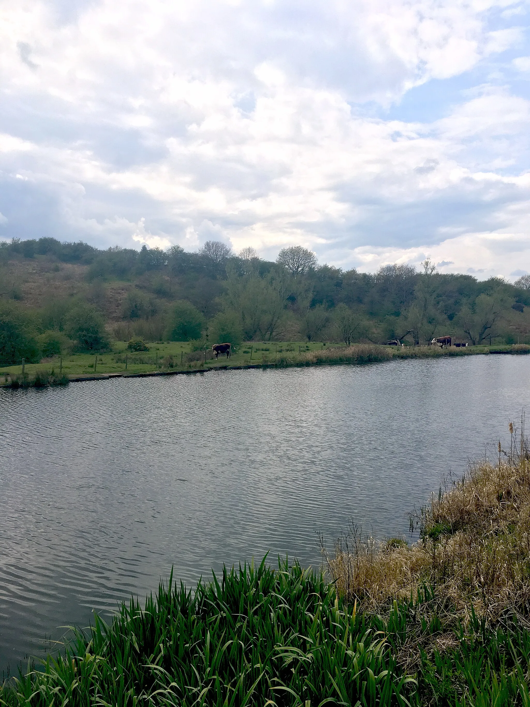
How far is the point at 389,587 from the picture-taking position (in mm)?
6793

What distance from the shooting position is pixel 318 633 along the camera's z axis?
494 centimetres

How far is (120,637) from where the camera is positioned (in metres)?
5.26

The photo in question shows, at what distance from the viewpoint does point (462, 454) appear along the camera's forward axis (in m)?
16.5

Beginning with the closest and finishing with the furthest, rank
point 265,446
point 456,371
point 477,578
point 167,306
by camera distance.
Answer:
1. point 477,578
2. point 265,446
3. point 456,371
4. point 167,306

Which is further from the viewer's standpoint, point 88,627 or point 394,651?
point 88,627

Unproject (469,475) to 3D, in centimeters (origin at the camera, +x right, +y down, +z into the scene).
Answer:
(509, 304, 1348)

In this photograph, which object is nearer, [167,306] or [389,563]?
[389,563]

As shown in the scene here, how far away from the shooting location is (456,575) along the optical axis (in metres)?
6.72

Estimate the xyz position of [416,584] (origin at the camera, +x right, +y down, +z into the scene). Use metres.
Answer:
(1.91, 2.93, 6.85)

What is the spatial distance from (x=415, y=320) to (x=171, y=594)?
69077 mm

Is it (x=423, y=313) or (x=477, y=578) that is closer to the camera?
(x=477, y=578)

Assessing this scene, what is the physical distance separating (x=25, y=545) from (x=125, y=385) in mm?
24471

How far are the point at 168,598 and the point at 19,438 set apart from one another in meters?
15.5

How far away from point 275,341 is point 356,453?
158 ft

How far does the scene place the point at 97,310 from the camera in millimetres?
65062

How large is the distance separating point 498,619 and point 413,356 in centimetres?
5323

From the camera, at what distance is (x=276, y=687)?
4238 mm

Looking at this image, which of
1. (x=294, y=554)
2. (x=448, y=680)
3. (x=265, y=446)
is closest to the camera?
(x=448, y=680)

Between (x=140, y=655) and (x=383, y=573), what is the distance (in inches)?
136

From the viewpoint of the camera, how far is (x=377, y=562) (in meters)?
7.66

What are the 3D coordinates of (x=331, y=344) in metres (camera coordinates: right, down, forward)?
(7.53, -0.97, 61.59)

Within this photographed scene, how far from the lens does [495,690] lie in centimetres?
401
